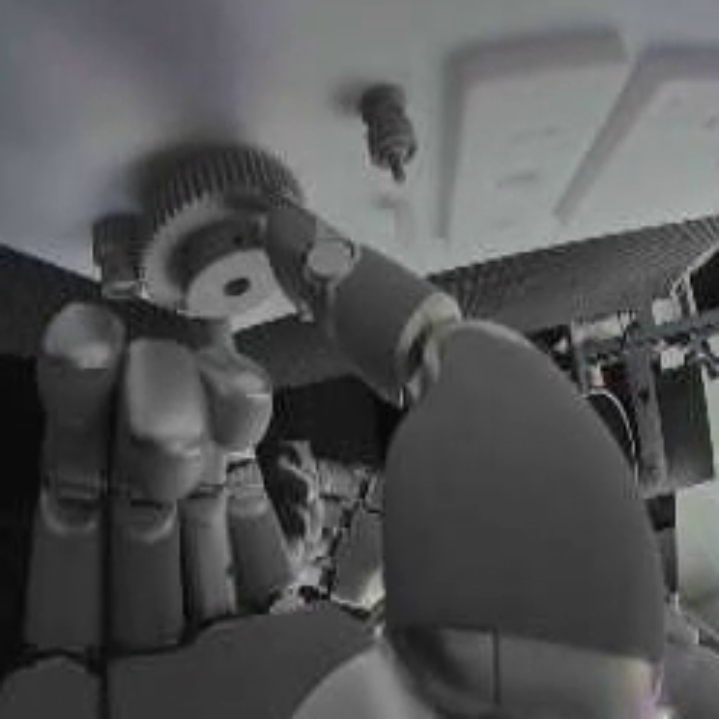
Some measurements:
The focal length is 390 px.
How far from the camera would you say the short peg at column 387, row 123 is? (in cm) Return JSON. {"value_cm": 9.9}
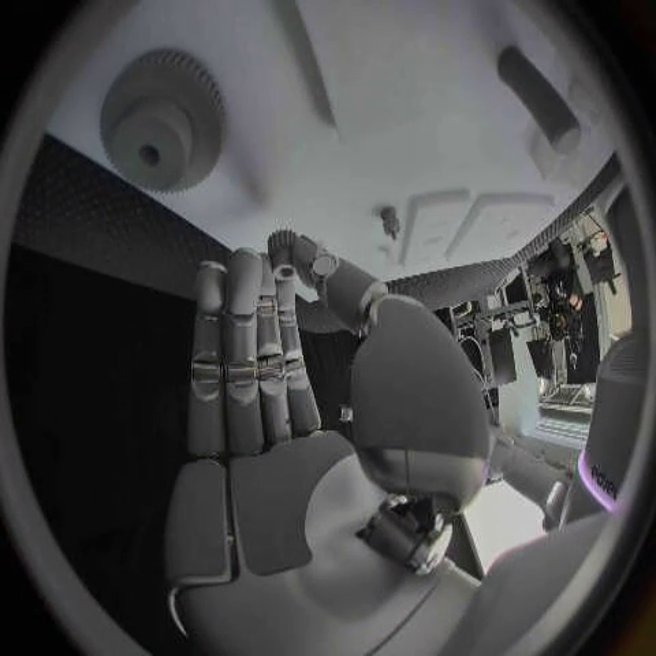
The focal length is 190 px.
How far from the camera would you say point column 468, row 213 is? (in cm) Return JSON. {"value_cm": 12.8}
